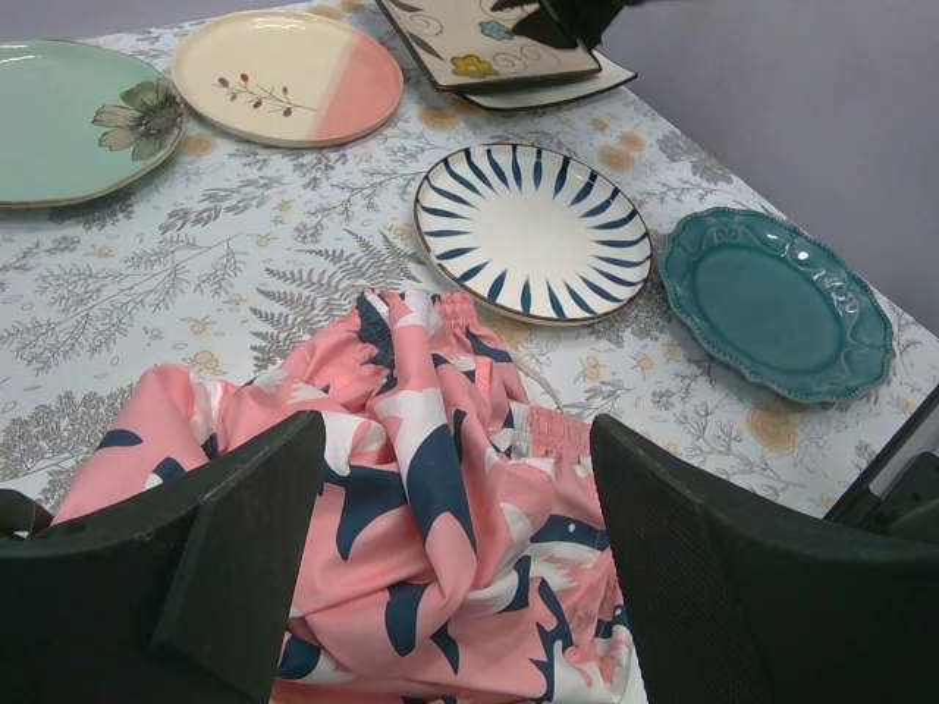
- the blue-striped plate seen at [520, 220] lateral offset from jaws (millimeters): right: 52
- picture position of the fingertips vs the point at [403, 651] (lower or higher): higher
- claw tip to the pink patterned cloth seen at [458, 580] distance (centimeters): 9
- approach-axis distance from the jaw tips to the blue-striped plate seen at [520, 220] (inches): 13
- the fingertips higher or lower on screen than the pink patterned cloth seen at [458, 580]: higher
